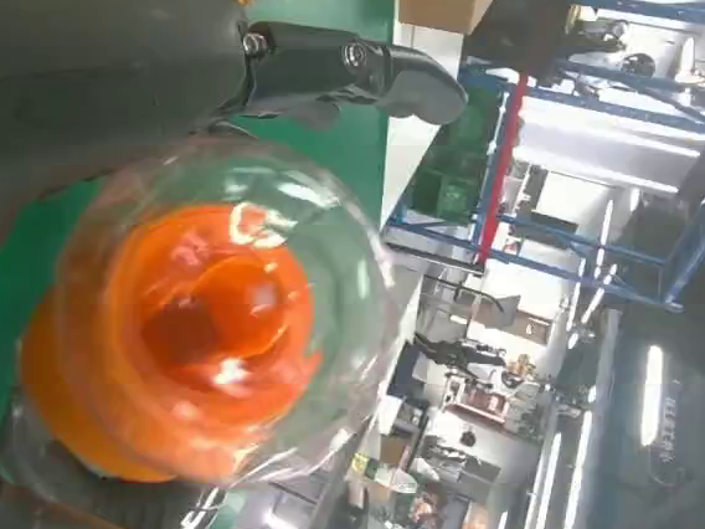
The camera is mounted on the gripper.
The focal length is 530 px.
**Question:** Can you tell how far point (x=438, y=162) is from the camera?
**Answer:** 2.66 m

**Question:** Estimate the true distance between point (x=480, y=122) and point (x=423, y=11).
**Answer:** 1.80 m

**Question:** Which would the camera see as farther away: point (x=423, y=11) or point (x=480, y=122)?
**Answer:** Point (x=480, y=122)

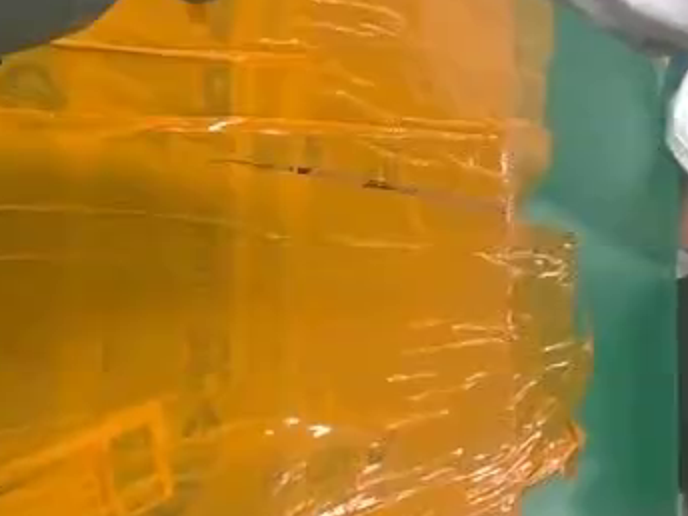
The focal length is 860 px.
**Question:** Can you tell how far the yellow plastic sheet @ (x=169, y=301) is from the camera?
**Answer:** 0.29 m

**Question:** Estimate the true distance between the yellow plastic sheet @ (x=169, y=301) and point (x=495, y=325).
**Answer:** 0.25 m

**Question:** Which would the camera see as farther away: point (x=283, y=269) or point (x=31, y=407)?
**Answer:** Point (x=283, y=269)

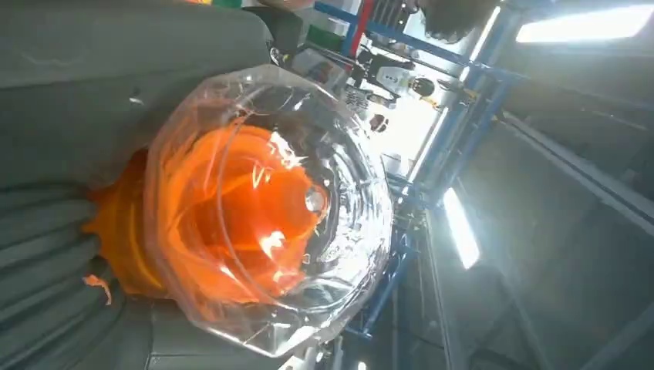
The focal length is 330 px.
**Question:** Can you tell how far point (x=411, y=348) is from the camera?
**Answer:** 2.95 m

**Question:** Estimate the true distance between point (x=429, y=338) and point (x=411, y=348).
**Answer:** 0.24 m

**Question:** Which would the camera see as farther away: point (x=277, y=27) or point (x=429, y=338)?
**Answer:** Point (x=429, y=338)

